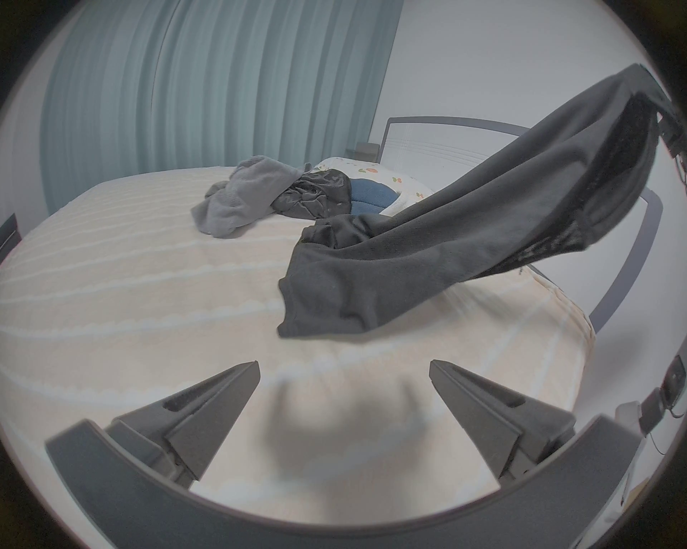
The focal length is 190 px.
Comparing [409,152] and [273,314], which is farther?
[409,152]

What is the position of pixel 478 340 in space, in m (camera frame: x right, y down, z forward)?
(0.173, 0.085, 0.197)

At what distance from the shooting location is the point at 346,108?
116.4 cm

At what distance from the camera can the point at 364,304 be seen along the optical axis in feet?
0.520

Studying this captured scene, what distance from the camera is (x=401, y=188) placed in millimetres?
695

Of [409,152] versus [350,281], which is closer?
[350,281]

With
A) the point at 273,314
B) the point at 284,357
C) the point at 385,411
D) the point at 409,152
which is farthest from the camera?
the point at 409,152

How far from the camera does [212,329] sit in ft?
0.492

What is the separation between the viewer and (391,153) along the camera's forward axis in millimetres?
1053

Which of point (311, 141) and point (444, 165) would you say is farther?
point (311, 141)

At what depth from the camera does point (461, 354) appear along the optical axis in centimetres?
17.8

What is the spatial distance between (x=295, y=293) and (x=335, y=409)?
0.114 metres

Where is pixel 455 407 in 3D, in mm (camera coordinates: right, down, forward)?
(49, 58, 62)

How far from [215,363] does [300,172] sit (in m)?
0.411

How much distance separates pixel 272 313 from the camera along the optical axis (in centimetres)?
18.2

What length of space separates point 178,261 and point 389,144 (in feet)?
4.324

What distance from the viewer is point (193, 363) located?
120 millimetres

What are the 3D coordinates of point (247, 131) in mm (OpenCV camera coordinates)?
(-669, -998, 1006)

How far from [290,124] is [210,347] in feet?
4.960

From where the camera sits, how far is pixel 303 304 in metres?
0.180

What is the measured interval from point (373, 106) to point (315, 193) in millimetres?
1473

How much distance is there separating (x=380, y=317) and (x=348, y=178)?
36.3cm

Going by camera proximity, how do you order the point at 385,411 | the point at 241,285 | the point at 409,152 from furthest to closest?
1. the point at 409,152
2. the point at 241,285
3. the point at 385,411
